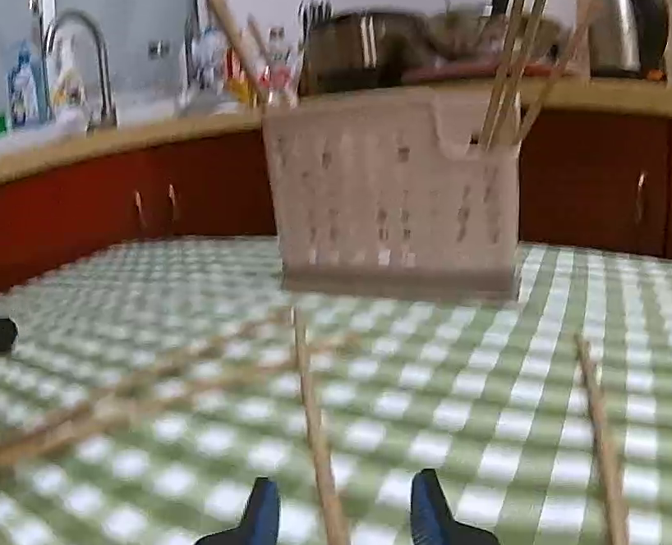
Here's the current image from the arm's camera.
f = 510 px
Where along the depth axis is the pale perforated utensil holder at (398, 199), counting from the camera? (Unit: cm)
It's 34.4 centimetres away.
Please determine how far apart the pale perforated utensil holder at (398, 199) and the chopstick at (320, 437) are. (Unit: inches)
I'd say 7.5 inches.
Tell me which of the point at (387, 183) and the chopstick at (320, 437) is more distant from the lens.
The point at (387, 183) is farther.
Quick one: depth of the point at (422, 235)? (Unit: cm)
Approximately 34.5 centimetres.
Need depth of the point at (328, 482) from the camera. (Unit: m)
Approximately 0.173 metres.
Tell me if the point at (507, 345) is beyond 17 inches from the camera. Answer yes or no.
no
